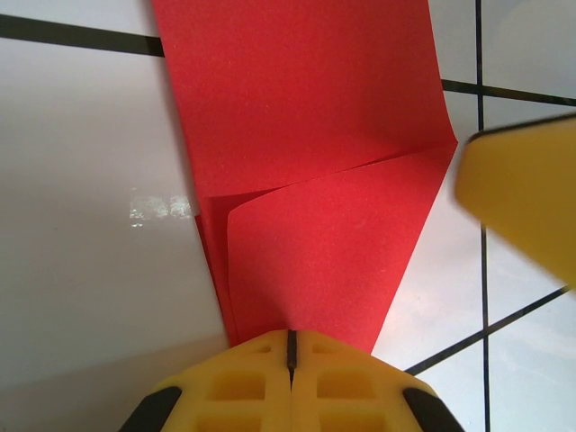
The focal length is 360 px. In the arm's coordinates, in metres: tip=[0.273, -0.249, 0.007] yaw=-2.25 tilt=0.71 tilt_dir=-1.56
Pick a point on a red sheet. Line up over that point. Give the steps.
Red sheet: at (297, 92)
Where the gripper would land: (286, 344)
Gap right in the image ≈ 0.003 m
Gap up in the image ≈ 0.068 m
Image right, in the arm's axes = (cos(yaw), sin(yaw)) = (cos(-2.25), sin(-2.25)) = (-0.628, -0.778)
Image up, in the arm's axes = (-sin(yaw), cos(yaw)) = (0.778, -0.628)
Move = gap right · image right + gap up · image up = 0.003 · (-0.628, -0.778) + 0.068 · (0.778, -0.628) = (0.051, -0.045) m
Goal = tip + move = (0.273, -0.249) + (0.051, -0.045) = (0.324, -0.294) m
Length of the move = √(0.051² + (-0.045)²) = 0.068 m
Lined up before the move (within 0.02 m)? 0.068 ≥ 0.02, so no
